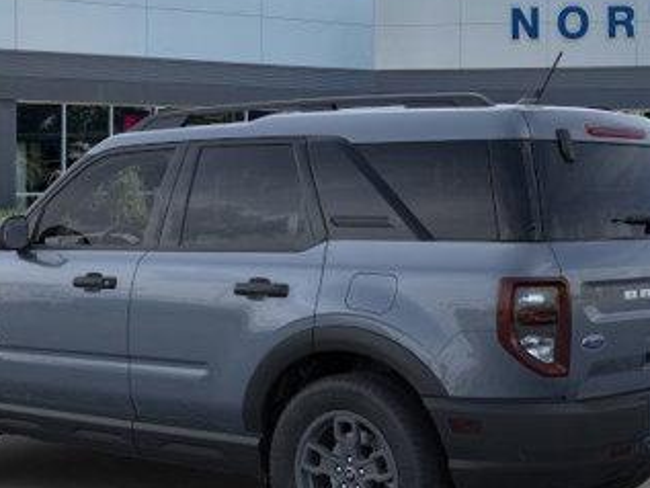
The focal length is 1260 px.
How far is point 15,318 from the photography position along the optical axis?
625 cm

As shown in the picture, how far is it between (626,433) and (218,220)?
1996 millimetres

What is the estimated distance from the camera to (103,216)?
6.22 m

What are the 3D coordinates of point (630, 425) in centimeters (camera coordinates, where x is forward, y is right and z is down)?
(490, 118, 70)

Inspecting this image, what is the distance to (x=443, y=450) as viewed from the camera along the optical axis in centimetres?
492

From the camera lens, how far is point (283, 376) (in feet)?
17.6

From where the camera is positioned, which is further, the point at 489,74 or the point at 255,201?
the point at 489,74

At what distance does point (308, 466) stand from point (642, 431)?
1350 mm

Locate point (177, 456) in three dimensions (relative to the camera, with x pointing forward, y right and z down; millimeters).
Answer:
(5665, -661, 949)

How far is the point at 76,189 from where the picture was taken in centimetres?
631

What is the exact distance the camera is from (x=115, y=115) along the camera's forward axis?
31049mm

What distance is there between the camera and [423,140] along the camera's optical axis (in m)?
5.11

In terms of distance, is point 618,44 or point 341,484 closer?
point 341,484

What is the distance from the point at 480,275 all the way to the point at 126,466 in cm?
317

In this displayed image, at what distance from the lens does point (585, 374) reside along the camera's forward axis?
480cm

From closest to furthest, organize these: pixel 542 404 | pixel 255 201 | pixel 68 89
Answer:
pixel 542 404 < pixel 255 201 < pixel 68 89

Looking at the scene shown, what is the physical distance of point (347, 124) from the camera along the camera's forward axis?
541 centimetres

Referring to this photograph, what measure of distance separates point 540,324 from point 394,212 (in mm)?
778

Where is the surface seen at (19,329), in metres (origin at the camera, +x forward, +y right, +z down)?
(6.23, -1.51, 0.42)

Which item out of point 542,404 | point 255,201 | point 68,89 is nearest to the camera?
point 542,404

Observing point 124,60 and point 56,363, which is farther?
point 124,60

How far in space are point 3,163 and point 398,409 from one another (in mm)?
26015

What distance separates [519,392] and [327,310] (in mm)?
863
